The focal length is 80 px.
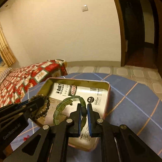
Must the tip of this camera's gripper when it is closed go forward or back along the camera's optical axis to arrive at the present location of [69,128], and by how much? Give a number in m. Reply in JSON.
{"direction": "back", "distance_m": 0.061}

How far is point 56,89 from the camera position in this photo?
0.25 metres

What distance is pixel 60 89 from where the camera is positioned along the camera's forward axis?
0.25 m

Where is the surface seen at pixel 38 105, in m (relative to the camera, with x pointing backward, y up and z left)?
(-0.125, -0.045, 0.081)

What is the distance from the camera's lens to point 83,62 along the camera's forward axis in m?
1.42

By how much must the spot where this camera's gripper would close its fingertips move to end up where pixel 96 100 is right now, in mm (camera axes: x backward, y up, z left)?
(-63, -6, -33)

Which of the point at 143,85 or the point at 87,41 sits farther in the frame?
the point at 87,41

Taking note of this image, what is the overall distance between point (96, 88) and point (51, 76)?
1.062 feet

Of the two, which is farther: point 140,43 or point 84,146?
point 140,43

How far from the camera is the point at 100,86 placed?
190mm

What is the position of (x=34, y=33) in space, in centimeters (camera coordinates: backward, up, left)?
(-120.3, 104.3, 101.8)

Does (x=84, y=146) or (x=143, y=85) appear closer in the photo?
(x=84, y=146)

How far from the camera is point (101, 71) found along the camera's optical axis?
1225 millimetres

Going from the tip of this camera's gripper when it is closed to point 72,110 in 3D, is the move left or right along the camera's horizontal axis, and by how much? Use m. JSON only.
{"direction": "left", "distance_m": 0.029}

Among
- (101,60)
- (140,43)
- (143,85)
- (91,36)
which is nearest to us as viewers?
(143,85)

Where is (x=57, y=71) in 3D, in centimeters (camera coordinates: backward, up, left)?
(-47.4, 6.4, 15.2)

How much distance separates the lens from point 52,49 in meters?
1.41

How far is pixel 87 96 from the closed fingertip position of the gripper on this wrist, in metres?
0.08

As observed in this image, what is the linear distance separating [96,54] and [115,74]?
17.99 inches

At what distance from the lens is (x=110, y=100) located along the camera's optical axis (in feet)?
0.59

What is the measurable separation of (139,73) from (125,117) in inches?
47.37

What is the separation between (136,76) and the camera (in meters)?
0.94

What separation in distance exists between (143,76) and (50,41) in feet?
5.74

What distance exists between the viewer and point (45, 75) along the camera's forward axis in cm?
40.0

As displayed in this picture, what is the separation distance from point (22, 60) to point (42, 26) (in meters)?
1.22

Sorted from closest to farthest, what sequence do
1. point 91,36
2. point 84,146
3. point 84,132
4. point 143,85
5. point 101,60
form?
point 84,146
point 84,132
point 143,85
point 91,36
point 101,60

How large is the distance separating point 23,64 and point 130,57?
9.164 ft
